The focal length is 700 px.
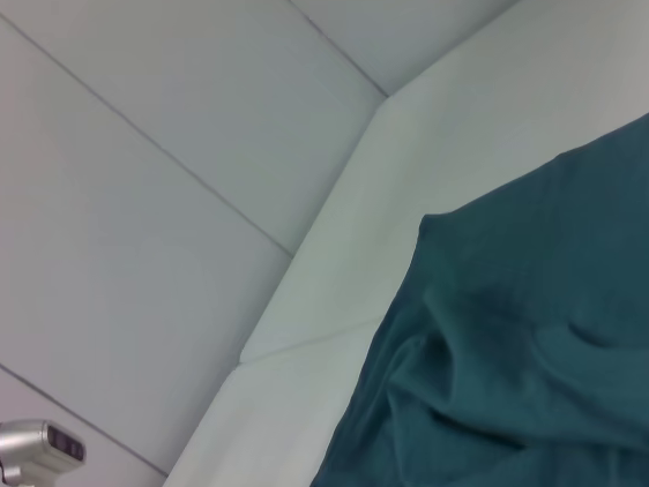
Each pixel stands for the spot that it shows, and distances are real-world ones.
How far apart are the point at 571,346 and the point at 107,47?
0.84m

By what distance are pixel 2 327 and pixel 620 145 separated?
2.437 feet

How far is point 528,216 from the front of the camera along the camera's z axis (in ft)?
2.01

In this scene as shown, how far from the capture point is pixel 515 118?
79.1 cm

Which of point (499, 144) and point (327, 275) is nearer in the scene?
point (499, 144)

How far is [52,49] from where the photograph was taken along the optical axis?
3.308 ft

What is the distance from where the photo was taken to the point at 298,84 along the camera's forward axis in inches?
48.21

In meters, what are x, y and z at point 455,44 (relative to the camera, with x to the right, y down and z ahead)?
(0.217, -0.331, 1.169)

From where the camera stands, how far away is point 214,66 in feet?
3.75

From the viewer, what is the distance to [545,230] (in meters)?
0.58

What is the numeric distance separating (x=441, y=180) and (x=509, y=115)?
10.6cm

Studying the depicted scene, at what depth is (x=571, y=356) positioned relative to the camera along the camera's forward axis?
455 millimetres

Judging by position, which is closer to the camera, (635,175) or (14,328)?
(635,175)

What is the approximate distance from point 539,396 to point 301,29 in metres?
0.95

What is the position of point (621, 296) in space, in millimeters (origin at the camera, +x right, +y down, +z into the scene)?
(190, 34, 454)

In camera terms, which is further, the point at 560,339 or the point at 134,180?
the point at 134,180

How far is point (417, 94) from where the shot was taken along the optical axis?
1189 mm

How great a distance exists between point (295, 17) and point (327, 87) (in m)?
0.14

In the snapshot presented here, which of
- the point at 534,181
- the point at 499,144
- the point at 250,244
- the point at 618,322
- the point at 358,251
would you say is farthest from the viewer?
the point at 250,244

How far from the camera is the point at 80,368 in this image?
0.93 m

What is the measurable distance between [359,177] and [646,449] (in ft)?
2.65

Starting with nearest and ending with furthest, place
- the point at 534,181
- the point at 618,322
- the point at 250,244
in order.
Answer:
the point at 618,322
the point at 534,181
the point at 250,244

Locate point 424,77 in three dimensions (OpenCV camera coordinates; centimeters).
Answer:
(17.3, -28.8, 122.2)
